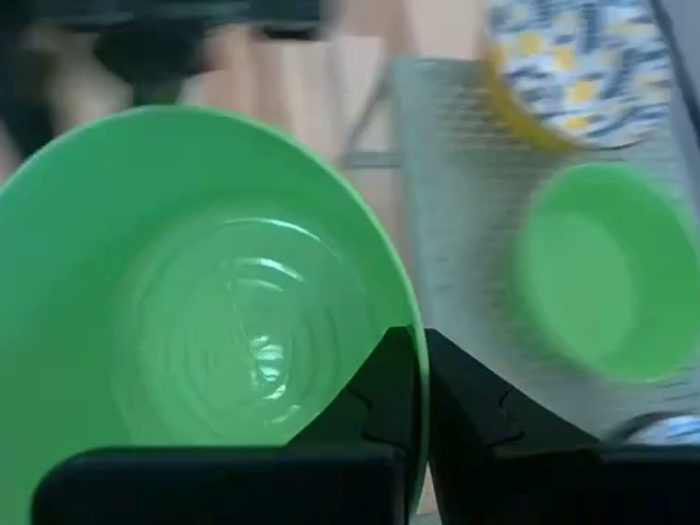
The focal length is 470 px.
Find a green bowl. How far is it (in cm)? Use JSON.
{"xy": [610, 267], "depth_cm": 28.3}
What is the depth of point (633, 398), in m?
0.28
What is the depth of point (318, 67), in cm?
44.3
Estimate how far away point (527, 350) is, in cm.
27.2
